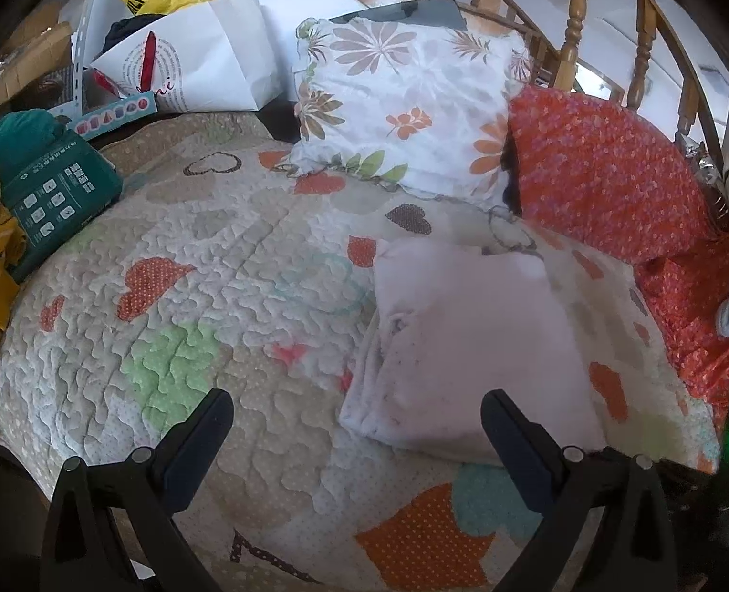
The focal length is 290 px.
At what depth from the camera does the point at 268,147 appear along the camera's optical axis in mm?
538

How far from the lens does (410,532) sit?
0.141 m

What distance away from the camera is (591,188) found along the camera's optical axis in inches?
19.19

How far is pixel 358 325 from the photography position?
264mm

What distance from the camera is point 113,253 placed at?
242 millimetres

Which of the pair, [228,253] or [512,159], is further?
[512,159]

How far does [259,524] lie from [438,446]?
0.125 m

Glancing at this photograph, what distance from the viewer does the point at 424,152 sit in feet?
1.487

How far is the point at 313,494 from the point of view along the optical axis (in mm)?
148

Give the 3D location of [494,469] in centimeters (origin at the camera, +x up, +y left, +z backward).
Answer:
(-12.9, -9.9, -17.5)

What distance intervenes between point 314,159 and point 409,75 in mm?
237

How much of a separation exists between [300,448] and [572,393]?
0.220 meters

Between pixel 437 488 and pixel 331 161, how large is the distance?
1.643 ft

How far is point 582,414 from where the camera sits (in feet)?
0.600

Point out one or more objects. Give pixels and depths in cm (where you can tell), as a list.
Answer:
- floral pillow [400, 105]: 43.8 cm
- white paper bag [194, 67]
- heart-patterned quilt [180, 320]: 21.2 cm
- teal box [51, 196]
- orange-red cushion [600, 167]
- folded pale pink garment [471, 348]: 21.1 cm

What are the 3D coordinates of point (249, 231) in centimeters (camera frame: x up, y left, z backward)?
(7.7, 13.6, -32.4)

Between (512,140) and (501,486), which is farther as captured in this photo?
(512,140)

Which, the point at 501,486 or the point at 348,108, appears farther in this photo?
the point at 348,108
